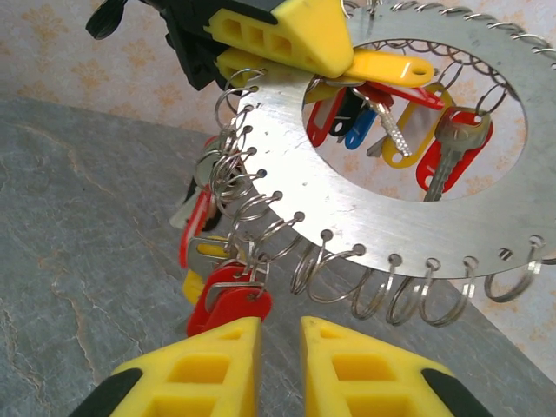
Along the image's horizontal, which way should someone push the red tag at column 325, row 110 to move it toward the glossy red-tagged key at column 426, row 169, left or right?

Right.

Sorting the glossy red-tagged key at column 426, row 169 and the red tag at column 325, row 110 by pixel x in ascending order, which comes first, the glossy red-tagged key at column 426, row 169 or the red tag at column 325, row 110?

The red tag.

A puck slides from the silver key at column 458, row 138 horizontally toward the right border of the image. Will it go over the image's central vertical line?

No.

Is it true that the silver key at column 458, row 138 is anywhere but the left half of the image?

Yes.

